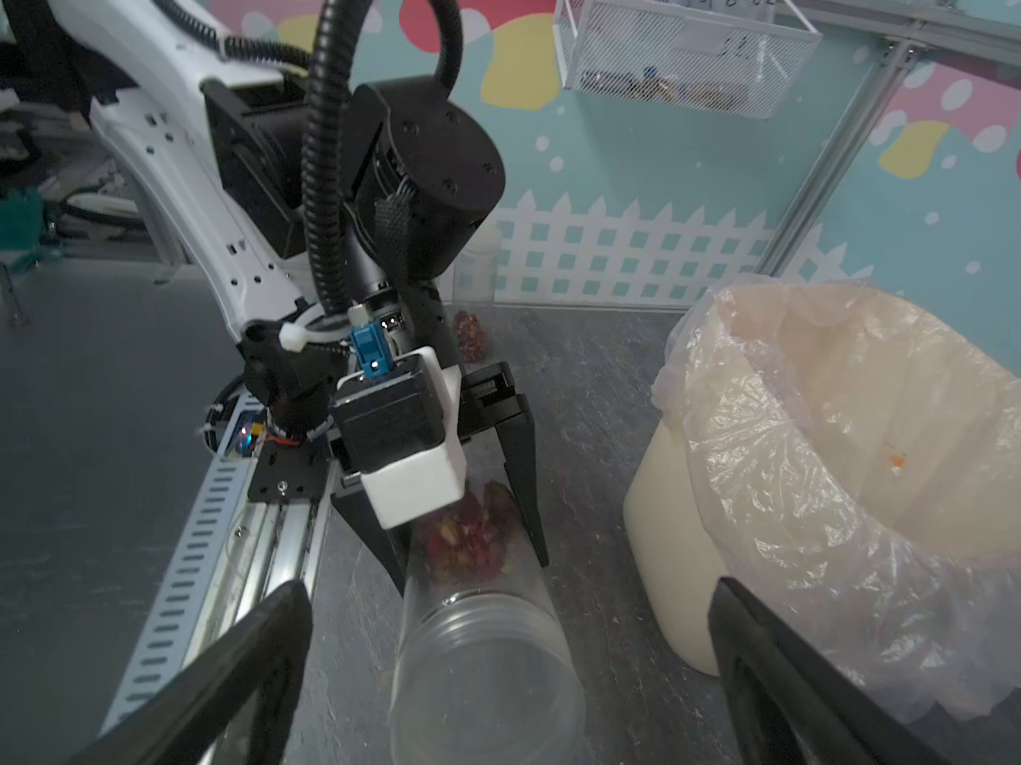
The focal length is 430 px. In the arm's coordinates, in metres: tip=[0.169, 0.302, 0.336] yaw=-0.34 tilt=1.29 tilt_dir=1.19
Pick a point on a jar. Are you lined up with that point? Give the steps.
Jar: pixel (486, 649)
Spot straight below the gripper: (483, 692)
Error right in the image ≈ -0.001 m
Error up in the image ≈ 0.008 m
Image right, in the arm's axes = (cos(yaw), sin(yaw)) = (cos(-0.34), sin(-0.34)) = (0.943, -0.333)
Image up, in the arm's axes = (-sin(yaw), cos(yaw)) = (0.333, 0.943)
Move = error right * image right + error up * image up = -0.001 * (0.943, -0.333) + 0.008 * (0.333, 0.943) = (0.002, 0.008) m
Target = tip + move = (0.169, 0.302) + (0.002, 0.008) = (0.171, 0.310) m
Distance to move = sqrt(0.002^2 + 0.008^2) = 0.008 m
Lined up (within 0.02 m)? 0.008 < 0.02, so yes
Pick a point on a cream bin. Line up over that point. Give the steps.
Cream bin: pixel (671, 529)
Spot straight below the gripper: (483, 692)
Error right in the image ≈ 0.166 m
Error up in the image ≈ 0.146 m
Image right, in the arm's axes = (cos(yaw), sin(yaw)) = (cos(-0.34), sin(-0.34)) = (0.943, -0.333)
Image up, in the arm's axes = (-sin(yaw), cos(yaw)) = (0.333, 0.943)
Move = error right * image right + error up * image up = 0.166 * (0.943, -0.333) + 0.146 * (0.333, 0.943) = (0.205, 0.082) m
Target = tip + move = (0.169, 0.302) + (0.205, 0.082) = (0.374, 0.384) m
Distance to move = sqrt(0.205^2 + 0.082^2) = 0.221 m
Lined up before moving (within 0.02 m)? 0.221 >= 0.02, so no
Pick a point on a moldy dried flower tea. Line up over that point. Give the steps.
Moldy dried flower tea: pixel (473, 529)
Spot straight below the gripper: (483, 692)
Error right in the image ≈ -0.006 m
Error up in the image ≈ 0.064 m
Image right, in the arm's axes = (cos(yaw), sin(yaw)) = (cos(-0.34), sin(-0.34)) = (0.943, -0.333)
Image up, in the arm's axes = (-sin(yaw), cos(yaw)) = (0.333, 0.943)
Move = error right * image right + error up * image up = -0.006 * (0.943, -0.333) + 0.064 * (0.333, 0.943) = (0.016, 0.062) m
Target = tip + move = (0.169, 0.302) + (0.016, 0.062) = (0.185, 0.364) m
Distance to move = sqrt(0.016^2 + 0.062^2) = 0.064 m
Lined up before moving (within 0.02 m)? 0.064 >= 0.02, so no
